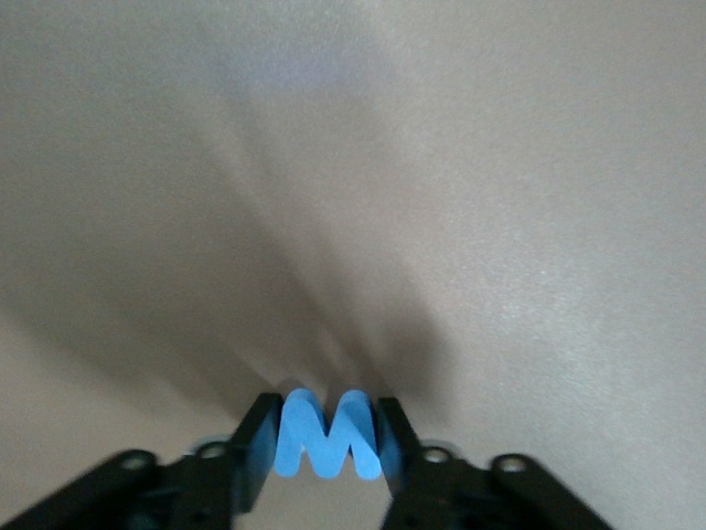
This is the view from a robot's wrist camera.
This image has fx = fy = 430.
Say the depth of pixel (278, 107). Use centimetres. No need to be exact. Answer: 13
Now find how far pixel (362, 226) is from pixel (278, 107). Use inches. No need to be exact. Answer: 2
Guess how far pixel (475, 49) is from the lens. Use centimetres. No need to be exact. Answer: 13
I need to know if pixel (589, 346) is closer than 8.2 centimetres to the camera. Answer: Nope
